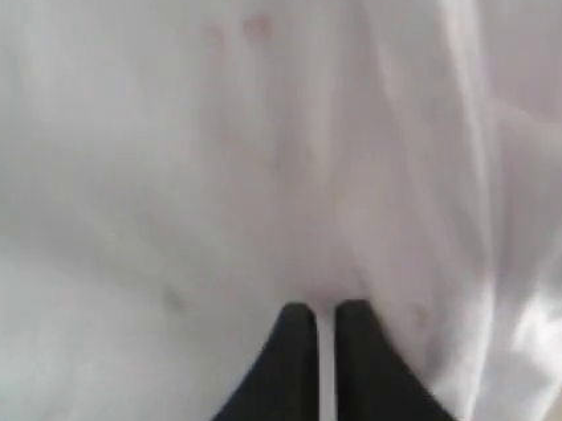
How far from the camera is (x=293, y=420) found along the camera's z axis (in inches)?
3.09

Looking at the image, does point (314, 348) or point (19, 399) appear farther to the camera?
point (19, 399)

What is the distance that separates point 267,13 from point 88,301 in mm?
63

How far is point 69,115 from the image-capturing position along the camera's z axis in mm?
115

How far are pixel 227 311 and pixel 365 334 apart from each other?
0.04m

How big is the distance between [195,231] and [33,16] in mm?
45

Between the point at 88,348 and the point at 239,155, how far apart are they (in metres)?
0.05

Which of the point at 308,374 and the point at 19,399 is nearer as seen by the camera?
the point at 308,374

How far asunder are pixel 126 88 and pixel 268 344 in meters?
0.05

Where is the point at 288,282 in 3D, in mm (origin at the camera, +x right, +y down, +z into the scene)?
(1, 13, 121)

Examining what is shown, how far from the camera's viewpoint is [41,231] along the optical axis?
0.12 metres

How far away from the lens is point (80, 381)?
131 millimetres

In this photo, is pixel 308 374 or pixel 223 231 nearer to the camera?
pixel 308 374

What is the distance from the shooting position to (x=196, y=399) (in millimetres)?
130

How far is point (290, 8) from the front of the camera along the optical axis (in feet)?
0.35

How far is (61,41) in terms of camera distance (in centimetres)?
11.1

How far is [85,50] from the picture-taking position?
11.2cm

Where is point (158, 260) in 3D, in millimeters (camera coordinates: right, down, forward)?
(-22, 9, 123)

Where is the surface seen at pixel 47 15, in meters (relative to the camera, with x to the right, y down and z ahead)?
(-0.038, -0.032, 0.109)

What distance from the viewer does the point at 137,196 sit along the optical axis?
11.9 cm

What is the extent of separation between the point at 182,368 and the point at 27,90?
58 millimetres
